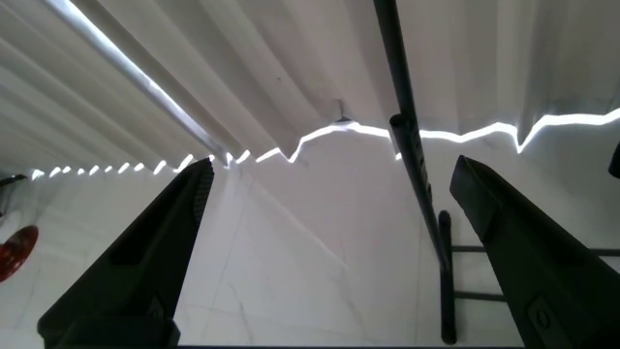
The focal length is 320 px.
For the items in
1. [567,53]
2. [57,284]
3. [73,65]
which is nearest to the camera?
[567,53]

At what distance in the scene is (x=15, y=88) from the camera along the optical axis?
1414mm

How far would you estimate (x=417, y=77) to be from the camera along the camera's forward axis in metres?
1.080

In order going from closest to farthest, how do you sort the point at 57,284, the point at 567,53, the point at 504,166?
the point at 567,53, the point at 504,166, the point at 57,284

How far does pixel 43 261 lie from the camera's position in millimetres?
1877

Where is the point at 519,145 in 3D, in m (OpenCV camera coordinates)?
(0.737, -0.108, 1.088)

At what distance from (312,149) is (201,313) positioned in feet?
2.741

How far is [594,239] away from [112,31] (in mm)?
1616

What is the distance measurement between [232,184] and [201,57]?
0.634 m

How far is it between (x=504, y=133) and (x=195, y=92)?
119.3cm

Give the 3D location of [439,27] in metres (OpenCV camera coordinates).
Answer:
(0.380, -0.433, 0.905)

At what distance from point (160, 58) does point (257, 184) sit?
65.8 centimetres

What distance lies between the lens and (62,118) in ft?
5.225

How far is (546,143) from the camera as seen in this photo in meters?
1.051

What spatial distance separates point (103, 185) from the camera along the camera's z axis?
6.513 ft

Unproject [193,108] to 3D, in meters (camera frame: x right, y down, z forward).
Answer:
(-0.499, -0.297, 1.356)

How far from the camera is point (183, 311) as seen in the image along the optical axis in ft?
4.258

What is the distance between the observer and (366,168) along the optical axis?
4.262 feet

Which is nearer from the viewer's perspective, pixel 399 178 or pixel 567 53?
pixel 567 53

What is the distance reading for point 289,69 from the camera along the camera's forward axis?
123.1 centimetres

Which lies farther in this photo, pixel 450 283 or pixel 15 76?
pixel 15 76

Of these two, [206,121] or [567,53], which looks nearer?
[567,53]

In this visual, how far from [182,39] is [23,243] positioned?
198.1cm
